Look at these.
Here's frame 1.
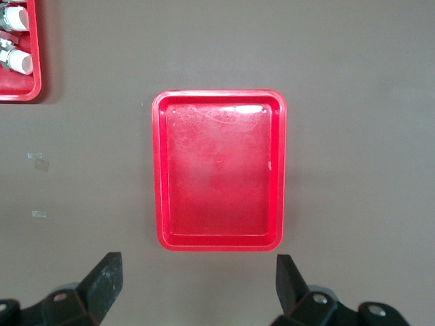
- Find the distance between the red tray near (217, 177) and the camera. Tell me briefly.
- Estimated at 565mm.
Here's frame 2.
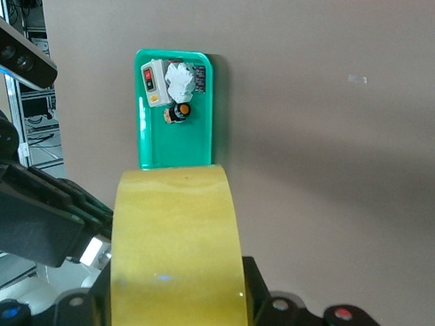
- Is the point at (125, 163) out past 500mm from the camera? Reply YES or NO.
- YES
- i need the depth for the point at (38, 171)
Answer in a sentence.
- It's roughly 257mm from the lens.
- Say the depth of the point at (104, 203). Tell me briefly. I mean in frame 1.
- Looks like 581mm.
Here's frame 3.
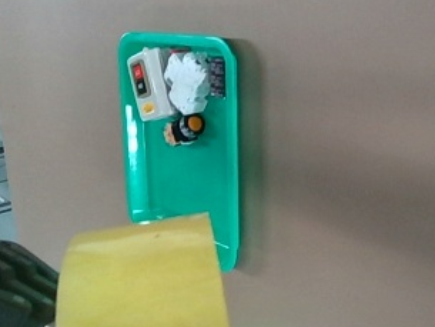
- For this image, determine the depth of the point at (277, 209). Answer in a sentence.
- The point at (277, 209) sits about 741mm away.
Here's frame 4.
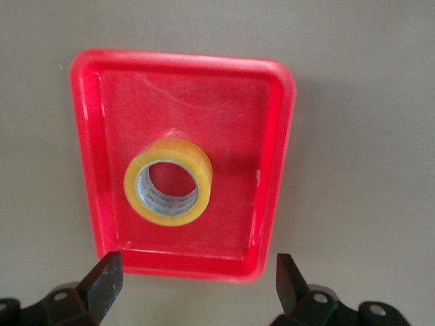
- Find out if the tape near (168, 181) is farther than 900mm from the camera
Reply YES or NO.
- NO
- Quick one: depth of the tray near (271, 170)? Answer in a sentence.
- It's 355mm away.
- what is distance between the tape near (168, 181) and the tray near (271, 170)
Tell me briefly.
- Around 152mm, point to point.
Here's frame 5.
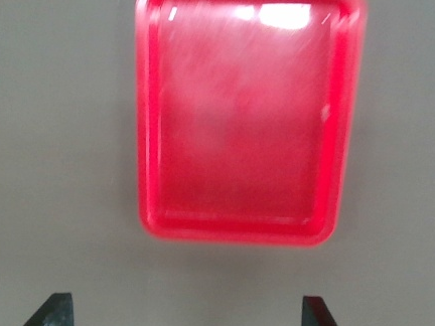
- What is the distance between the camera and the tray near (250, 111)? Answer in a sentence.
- Its depth is about 512mm.
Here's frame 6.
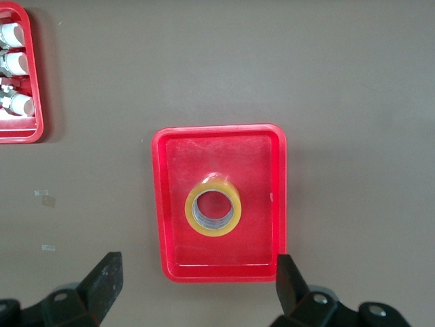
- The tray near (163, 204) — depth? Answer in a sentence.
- The camera is 552mm from the tray near (163, 204).
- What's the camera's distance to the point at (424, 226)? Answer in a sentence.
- The camera is 552mm from the point at (424, 226).
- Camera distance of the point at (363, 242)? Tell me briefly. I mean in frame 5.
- Roughly 560mm from the viewpoint.
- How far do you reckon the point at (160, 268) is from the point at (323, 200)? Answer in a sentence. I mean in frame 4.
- It comes to 278mm.
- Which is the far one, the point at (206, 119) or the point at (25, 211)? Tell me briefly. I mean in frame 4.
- The point at (25, 211), I'd say.
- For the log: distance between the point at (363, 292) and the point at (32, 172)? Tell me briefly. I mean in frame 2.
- Roughly 551mm.
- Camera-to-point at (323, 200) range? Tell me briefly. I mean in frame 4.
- Estimated at 392mm.
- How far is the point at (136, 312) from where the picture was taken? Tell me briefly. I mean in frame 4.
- Roughly 505mm.
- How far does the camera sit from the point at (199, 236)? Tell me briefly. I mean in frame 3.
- Looks like 179mm.
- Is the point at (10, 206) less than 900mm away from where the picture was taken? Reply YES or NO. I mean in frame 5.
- YES
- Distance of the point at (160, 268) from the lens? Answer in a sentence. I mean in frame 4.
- It's roughly 424mm from the lens.
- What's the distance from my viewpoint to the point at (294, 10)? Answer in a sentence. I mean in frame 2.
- I'd say 544mm.
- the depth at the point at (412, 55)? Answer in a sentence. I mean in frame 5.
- Its depth is about 485mm.
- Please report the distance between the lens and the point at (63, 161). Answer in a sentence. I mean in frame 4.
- It's roughly 387mm from the lens.
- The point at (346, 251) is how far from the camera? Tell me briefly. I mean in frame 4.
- 426mm or so.
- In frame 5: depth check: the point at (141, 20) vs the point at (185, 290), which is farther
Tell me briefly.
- The point at (185, 290), by depth.
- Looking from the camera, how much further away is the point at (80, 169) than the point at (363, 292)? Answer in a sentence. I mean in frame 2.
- That's about 720mm.
